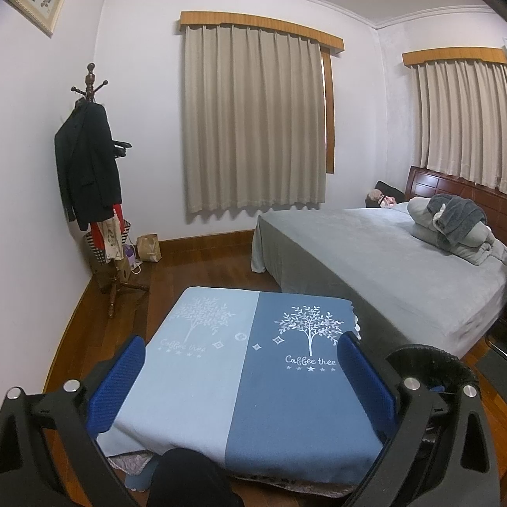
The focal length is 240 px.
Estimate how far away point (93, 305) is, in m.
1.554
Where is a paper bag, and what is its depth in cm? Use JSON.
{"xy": [149, 247], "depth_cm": 224.1}
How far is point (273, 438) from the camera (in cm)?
37.2
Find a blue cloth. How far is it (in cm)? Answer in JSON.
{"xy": [241, 374], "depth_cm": 52.8}
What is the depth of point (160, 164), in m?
2.051
